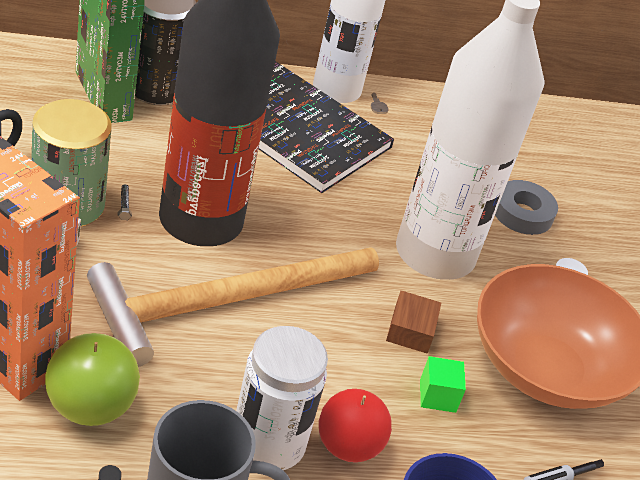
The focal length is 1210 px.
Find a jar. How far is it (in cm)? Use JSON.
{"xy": [283, 393], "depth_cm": 96.0}
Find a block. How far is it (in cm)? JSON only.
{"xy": [414, 322], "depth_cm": 115.8}
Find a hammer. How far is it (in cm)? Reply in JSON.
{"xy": [211, 293], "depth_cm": 113.9}
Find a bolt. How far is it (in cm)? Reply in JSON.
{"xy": [124, 209], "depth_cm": 121.6}
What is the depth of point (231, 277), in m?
1.158
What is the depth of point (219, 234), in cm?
121.1
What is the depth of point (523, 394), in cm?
115.1
